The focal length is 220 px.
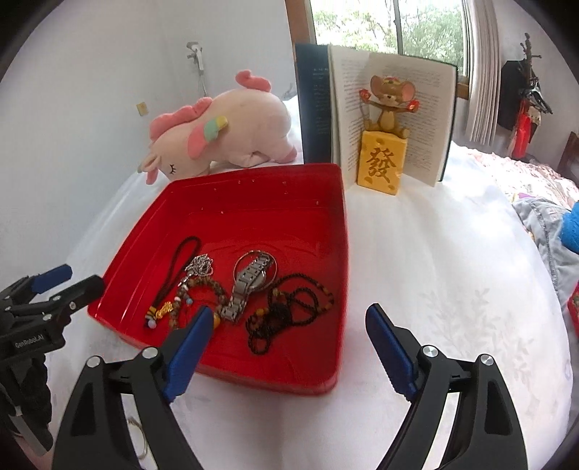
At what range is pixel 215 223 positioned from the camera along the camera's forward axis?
312 mm

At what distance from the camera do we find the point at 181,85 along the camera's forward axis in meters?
1.241

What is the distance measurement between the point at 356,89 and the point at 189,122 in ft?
0.952

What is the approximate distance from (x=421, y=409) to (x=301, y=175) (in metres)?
0.259

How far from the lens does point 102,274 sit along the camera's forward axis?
284 millimetres

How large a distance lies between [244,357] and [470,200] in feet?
1.267

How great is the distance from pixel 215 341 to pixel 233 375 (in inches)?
3.35

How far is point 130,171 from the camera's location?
42.99 inches

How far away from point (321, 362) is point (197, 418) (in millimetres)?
124

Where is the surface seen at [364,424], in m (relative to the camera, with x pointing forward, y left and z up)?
(0.123, -0.058, -0.138)

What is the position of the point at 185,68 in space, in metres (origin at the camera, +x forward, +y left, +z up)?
(1.141, 0.781, 1.352)

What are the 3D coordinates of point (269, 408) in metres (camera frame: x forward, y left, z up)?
(0.145, 0.016, -0.131)

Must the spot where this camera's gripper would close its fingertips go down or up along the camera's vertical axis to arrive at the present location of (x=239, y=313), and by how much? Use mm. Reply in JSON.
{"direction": "down", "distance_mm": 29}

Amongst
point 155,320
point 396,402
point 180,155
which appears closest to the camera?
point 396,402

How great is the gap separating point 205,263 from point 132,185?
0.479m

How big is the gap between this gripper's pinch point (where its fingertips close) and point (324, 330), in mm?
75

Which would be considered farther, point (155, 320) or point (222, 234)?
point (222, 234)

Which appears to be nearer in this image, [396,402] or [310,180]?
[396,402]

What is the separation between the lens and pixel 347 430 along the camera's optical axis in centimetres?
12.3

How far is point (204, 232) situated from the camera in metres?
0.302

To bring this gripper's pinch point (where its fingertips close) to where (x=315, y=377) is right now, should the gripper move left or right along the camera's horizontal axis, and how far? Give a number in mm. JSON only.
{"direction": "right", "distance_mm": 21}

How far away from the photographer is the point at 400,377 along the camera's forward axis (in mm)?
67

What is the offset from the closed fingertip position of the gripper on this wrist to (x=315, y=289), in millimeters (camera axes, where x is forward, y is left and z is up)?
(86, -25, -6)

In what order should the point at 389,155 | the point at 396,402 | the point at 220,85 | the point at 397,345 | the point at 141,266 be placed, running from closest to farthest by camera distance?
the point at 397,345
the point at 396,402
the point at 141,266
the point at 389,155
the point at 220,85

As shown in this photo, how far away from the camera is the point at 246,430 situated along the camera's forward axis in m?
0.133

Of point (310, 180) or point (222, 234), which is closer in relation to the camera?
point (310, 180)

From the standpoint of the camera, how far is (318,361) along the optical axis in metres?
0.169
